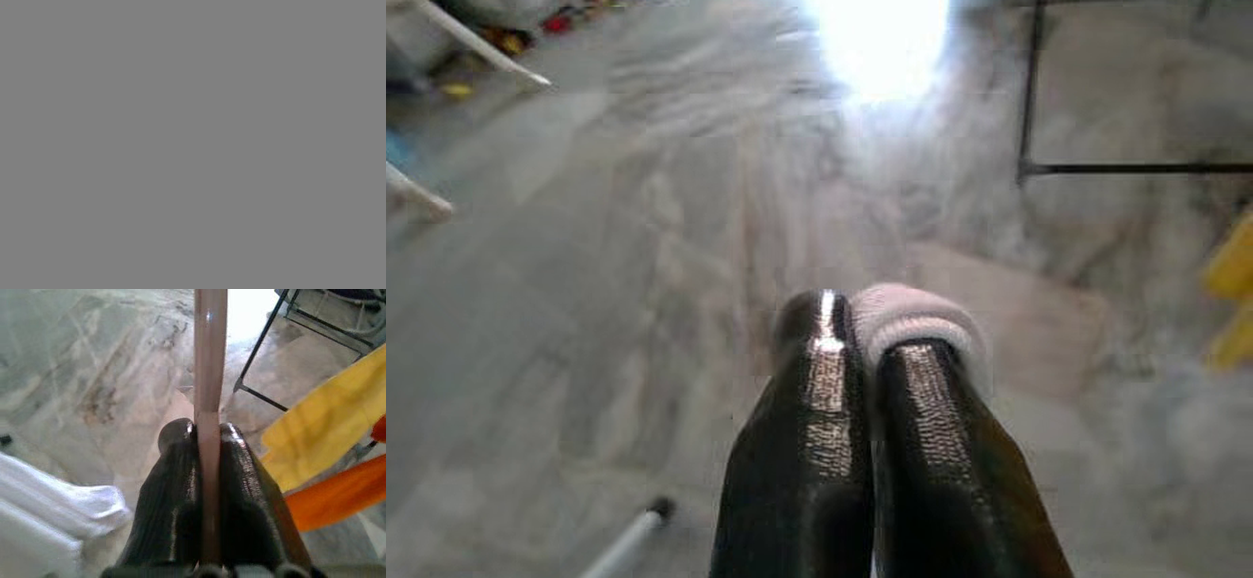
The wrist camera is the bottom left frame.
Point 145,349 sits 42.6 inches from the camera.
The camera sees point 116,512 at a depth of 28.1 inches.
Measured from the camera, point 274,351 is 48.6 inches away.
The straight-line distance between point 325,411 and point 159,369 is 32.6 inches.
